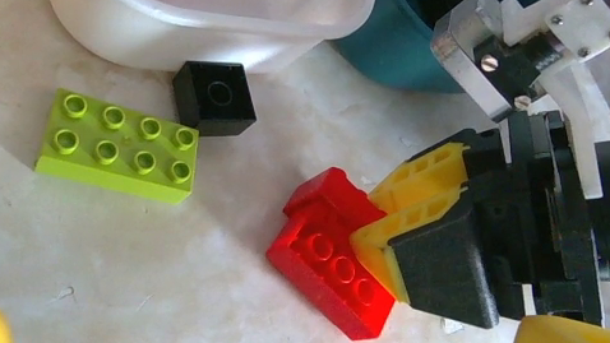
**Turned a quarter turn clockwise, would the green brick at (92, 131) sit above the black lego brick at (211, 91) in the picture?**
Yes.

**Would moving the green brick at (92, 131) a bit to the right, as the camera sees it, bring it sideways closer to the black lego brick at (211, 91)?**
Yes.

